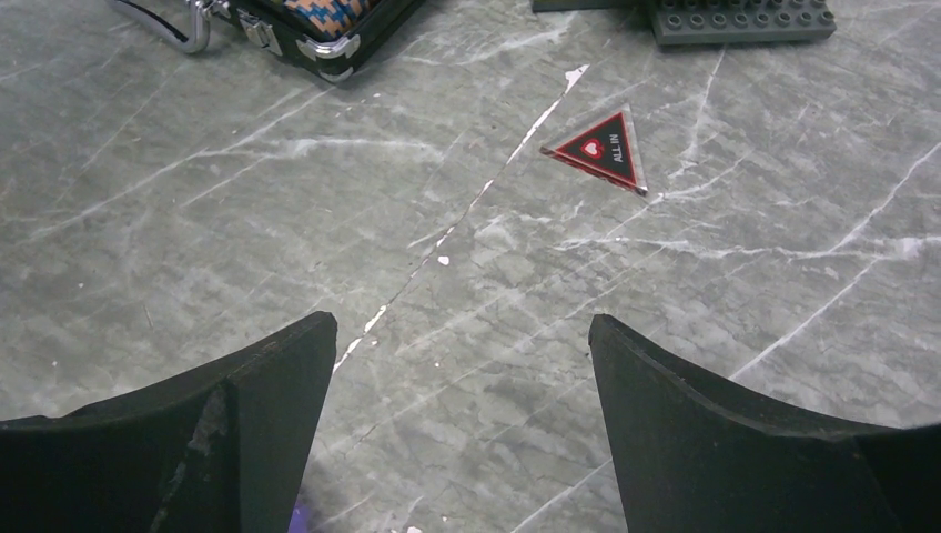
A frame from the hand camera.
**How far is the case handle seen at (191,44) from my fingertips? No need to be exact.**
0.31 m.

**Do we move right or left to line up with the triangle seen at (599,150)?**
Easy: right.

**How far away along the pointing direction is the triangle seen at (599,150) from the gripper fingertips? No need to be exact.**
Close to 0.17 m.

